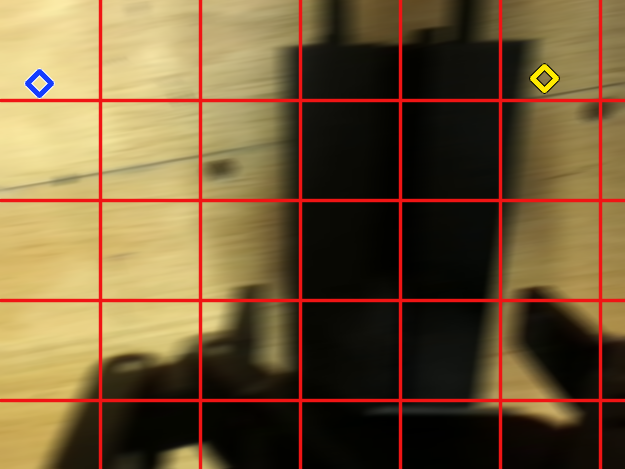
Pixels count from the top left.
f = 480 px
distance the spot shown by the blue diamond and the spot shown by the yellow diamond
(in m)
0.210 m

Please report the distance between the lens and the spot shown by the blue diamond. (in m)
0.199 m

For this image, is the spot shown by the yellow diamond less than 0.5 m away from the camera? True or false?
True

